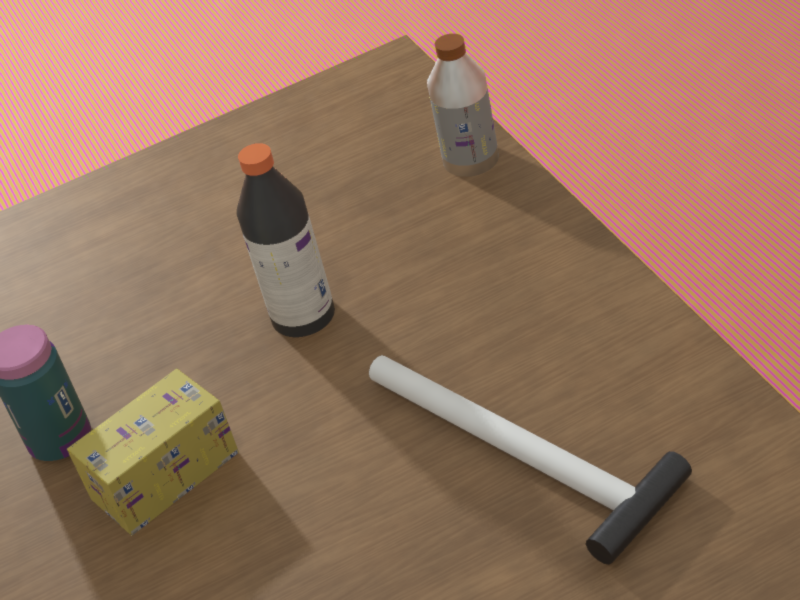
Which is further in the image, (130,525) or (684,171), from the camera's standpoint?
(684,171)

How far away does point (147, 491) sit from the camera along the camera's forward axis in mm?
1348

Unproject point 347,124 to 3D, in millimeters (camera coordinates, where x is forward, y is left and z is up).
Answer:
(1749, 59, 197)

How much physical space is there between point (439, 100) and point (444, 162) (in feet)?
0.291

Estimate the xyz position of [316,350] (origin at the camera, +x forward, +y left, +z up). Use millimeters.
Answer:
(1489, 80, -48)

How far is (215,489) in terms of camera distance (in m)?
1.381

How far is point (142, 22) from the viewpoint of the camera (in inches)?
127.77

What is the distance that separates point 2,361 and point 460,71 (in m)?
0.538

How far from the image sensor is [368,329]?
4.913 ft

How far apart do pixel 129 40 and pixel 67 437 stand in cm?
191.4

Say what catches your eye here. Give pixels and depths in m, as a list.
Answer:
- hammer [549,459]: 1.307 m
- bottle [461,110]: 1.584 m

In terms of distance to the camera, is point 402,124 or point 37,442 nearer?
point 37,442

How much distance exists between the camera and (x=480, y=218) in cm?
158.8

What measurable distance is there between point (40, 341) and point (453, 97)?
48.5 centimetres

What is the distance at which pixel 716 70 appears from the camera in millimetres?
2773

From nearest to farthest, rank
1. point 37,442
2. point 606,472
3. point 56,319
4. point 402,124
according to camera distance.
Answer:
point 606,472 → point 37,442 → point 56,319 → point 402,124

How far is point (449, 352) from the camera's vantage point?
1455 millimetres

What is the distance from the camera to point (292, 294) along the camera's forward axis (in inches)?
57.82
